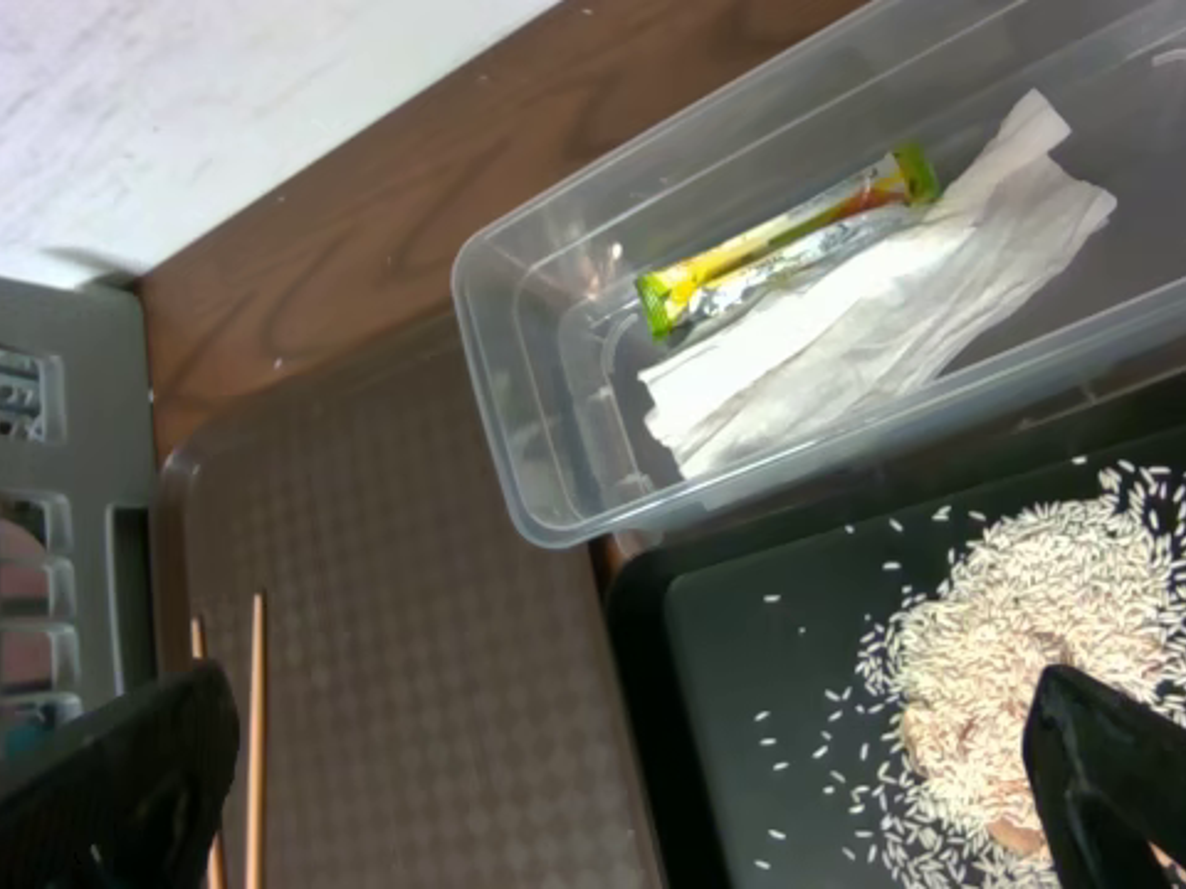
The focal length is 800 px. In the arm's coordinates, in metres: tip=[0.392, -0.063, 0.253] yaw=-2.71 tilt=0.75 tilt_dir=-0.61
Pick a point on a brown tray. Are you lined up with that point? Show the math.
Brown tray: at (448, 754)
Where the gripper would land if it went straight down: (898, 645)
Offset right in the picture ~ -0.217 m
Offset up in the picture ~ -0.058 m
Picture right, in the arm's axes = (cos(yaw), sin(yaw)) = (cos(-2.71), sin(-2.71)) = (-0.908, -0.418)
Picture up, in the arm's axes = (-sin(yaw), cos(yaw)) = (0.418, -0.908)
Move = offset right * picture right + offset up * picture up = -0.217 * (-0.908, -0.418) + (-0.058) * (0.418, -0.908) = (0.173, 0.143) m
New position = tip + move = (0.392, -0.063) + (0.173, 0.143) = (0.565, 0.080) m
Distance to move = sqrt(0.173**2 + 0.143**2) = 0.224 m
Lined up (within 0.02 m)? 0.224 >= 0.02, so no
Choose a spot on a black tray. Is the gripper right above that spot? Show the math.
Black tray: at (717, 663)
Where the gripper would land if it went straight down: (898, 645)
Offset right in the picture ~ -0.077 m
Offset up in the picture ~ -0.010 m
Picture right, in the arm's axes = (cos(yaw), sin(yaw)) = (cos(-2.71), sin(-2.71)) = (-0.908, -0.418)
Picture up, in the arm's axes = (-sin(yaw), cos(yaw)) = (0.418, -0.908)
Move = offset right * picture right + offset up * picture up = -0.077 * (-0.908, -0.418) + (-0.010) * (0.418, -0.908) = (0.066, 0.041) m
New position = tip + move = (0.392, -0.063) + (0.066, 0.041) = (0.458, -0.022) m
Distance to move = sqrt(0.066**2 + 0.041**2) = 0.078 m
Lined up (within 0.02 m)? 0.078 >= 0.02, so no
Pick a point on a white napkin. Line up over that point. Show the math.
White napkin: at (843, 342)
Where the gripper would land if it went straight down: (898, 645)
Offset right in the picture ~ -0.013 m
Offset up in the picture ~ 0.126 m
Picture right, in the arm's axes = (cos(yaw), sin(yaw)) = (cos(-2.71), sin(-2.71)) = (-0.908, -0.418)
Picture up, in the arm's axes = (-sin(yaw), cos(yaw)) = (0.418, -0.908)
Move = offset right * picture right + offset up * picture up = -0.013 * (-0.908, -0.418) + 0.126 * (0.418, -0.908) = (0.064, -0.109) m
New position = tip + move = (0.392, -0.063) + (0.064, -0.109) = (0.456, -0.172) m
Distance to move = sqrt(0.064**2 + (-0.109)**2) = 0.126 m
Lined up to begin with (within 0.02 m)? 0.126 >= 0.02, so no
